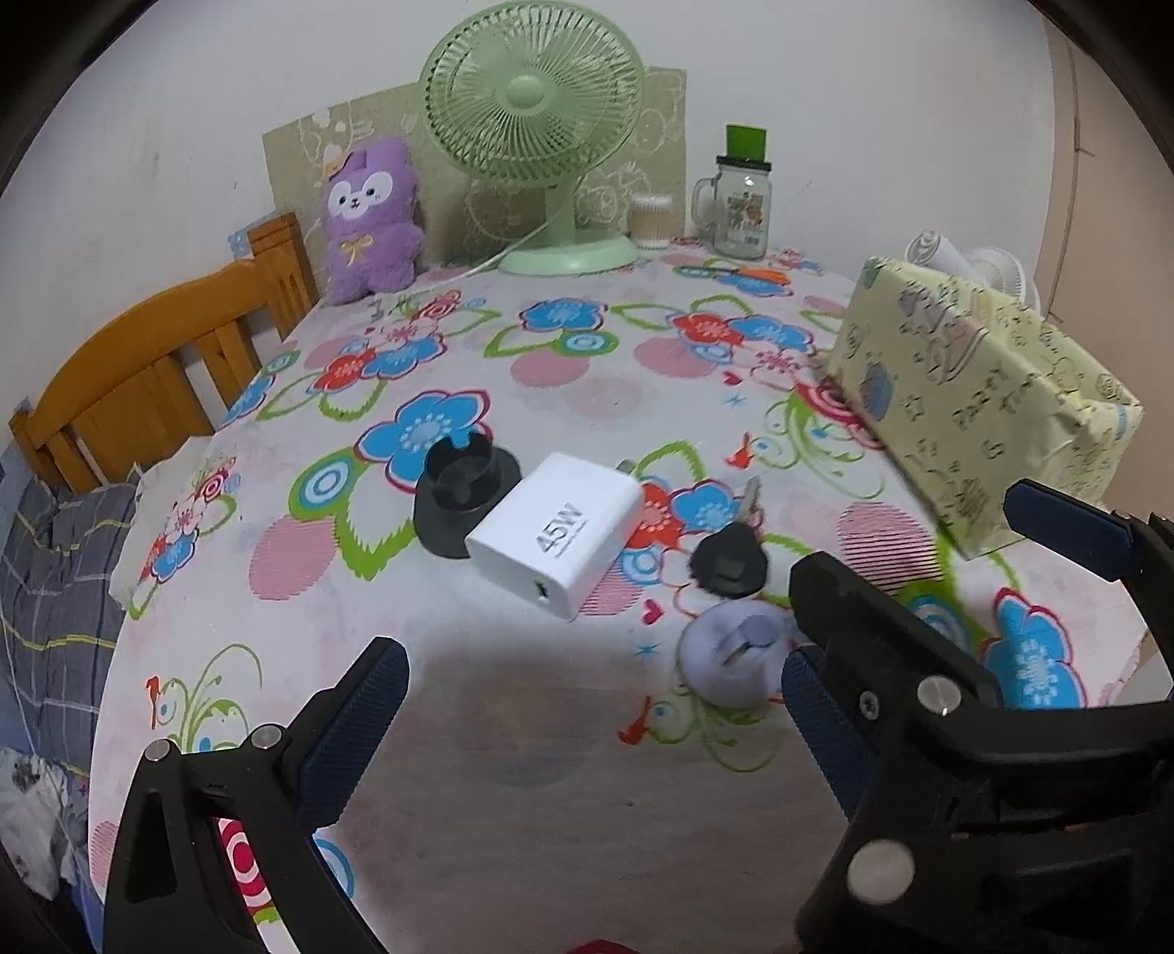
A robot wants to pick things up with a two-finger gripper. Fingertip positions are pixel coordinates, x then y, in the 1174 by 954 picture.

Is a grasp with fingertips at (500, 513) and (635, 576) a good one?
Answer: Yes

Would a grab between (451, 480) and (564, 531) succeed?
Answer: No

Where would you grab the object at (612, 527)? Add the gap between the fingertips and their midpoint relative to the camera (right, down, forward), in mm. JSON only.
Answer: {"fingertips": [[501, 487], [679, 554]], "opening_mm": 87, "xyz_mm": [-4, 2, 190]}

